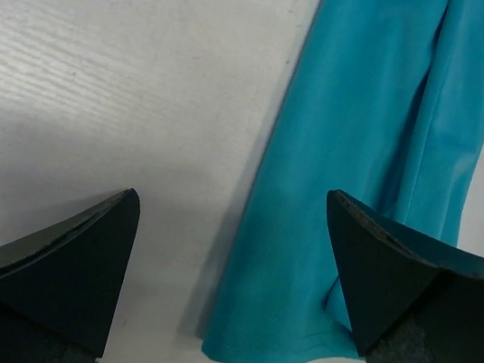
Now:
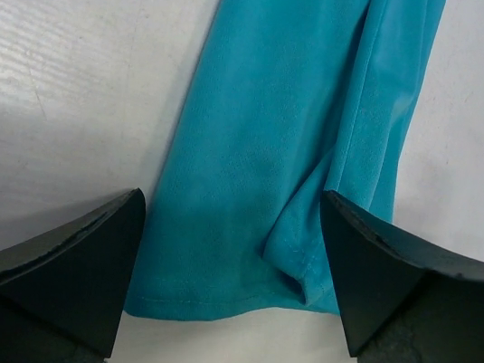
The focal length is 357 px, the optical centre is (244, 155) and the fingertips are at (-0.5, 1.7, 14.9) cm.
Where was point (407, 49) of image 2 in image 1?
[468, 110]
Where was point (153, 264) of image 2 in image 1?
[230, 314]
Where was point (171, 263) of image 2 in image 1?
[245, 314]
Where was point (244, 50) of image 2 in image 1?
[312, 121]
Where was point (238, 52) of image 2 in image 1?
[306, 124]
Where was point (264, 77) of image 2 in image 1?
[328, 144]
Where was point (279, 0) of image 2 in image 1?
[344, 73]
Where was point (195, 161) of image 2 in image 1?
[267, 221]
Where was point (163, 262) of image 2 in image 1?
[238, 312]
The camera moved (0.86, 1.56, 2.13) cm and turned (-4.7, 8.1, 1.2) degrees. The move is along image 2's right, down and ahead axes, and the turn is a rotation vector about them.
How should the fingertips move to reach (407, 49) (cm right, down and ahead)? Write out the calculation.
In image 1: (468, 110)
Lens distortion: small
Without the rotation = (468, 110) rotated by (4.7, -8.1, -1.2) degrees = (404, 80)
Parallax in y = 80 - 49 = 31 px
Pixels from centre = 80 - 155 = -75 px
Depth = (focal length * move down - pixels from centre * move ahead) / parallax = (357 * 1.56 - (-75) * 2.13) / 31 = (556.92 - (-159.75)) / 31 = 716.67 / 31 = 23.1 cm
Right of the camera ≈ 10.7 cm
Down from the camera ≈ -6.9 cm
From the fingertips = (right, down, depth) - fingertips = (10.7, -6.9, 23.1) - (-0.5, 1.7, 14.9) = (11.2, -8.6, 8.2) cm
If I closed now, would that point be between the fingertips? no
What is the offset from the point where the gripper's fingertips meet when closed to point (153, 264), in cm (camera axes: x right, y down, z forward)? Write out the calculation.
In image 1: (230, 314)
Lens distortion: small
Without the rotation = (230, 314) rotated by (4.7, -8.1, -1.2) degrees = (183, 283)
Parallax in x = 183 - 153 = 30 px
Pixels from centre = 183 - 244 = -61 px
Depth = (focal length * move right - pixels from centre * move ahead) / parallax = (357 * 0.86 - (-61) * 2.13) / 30 = (307.02 - (-129.93)) / 30 = 436.95 / 30 = 14.6 cm
Right of the camera = (x - centre x) * depth / focal length = (153 - 244) * 14.6 / 357 = -3.7 cm
Down from the camera = (y - centre y) * depth / focal length = (264 - 155) * 14.6 / 357 = 4.5 cm
From the fingertips = (right, down, depth) - fingertips = (-3.7, 4.5, 14.6) - (-0.5, 1.7, 14.9) = (-3.2, 2.8, -0.3) cm
If I closed now, would that point be between the fingertips? maybe
